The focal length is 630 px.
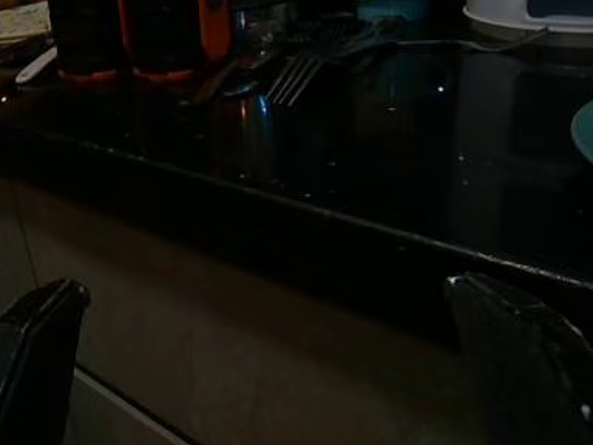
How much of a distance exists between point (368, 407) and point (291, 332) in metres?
0.056

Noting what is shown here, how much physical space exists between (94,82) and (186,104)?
0.116 meters

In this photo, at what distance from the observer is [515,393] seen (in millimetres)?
90

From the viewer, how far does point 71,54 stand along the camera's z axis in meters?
0.498

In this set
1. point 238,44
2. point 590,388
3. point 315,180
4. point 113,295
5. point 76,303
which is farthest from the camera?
point 238,44

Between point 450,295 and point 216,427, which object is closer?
point 450,295

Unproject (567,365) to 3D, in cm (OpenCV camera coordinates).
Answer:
(3.3, 1.7, 8.1)

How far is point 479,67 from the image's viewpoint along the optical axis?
474 mm

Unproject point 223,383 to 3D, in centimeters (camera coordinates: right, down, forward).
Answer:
(-4.9, 10.7, 42.1)

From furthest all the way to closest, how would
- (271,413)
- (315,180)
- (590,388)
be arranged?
(271,413) > (315,180) > (590,388)

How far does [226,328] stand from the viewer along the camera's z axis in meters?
0.393

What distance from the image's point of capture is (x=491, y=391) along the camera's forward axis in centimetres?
9.7

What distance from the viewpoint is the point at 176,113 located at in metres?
0.409

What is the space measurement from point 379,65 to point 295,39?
0.304 feet

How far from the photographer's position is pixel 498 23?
54.1 cm

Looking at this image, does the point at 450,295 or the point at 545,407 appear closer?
the point at 545,407

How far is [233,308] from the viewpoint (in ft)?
1.247

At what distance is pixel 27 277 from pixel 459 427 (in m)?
0.403

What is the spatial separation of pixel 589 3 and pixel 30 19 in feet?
1.939

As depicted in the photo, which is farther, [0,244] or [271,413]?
[0,244]

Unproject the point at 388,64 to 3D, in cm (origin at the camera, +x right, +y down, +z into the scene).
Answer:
(7.0, -12.2, 49.1)

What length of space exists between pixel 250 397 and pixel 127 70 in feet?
0.930

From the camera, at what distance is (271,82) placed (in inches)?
17.87
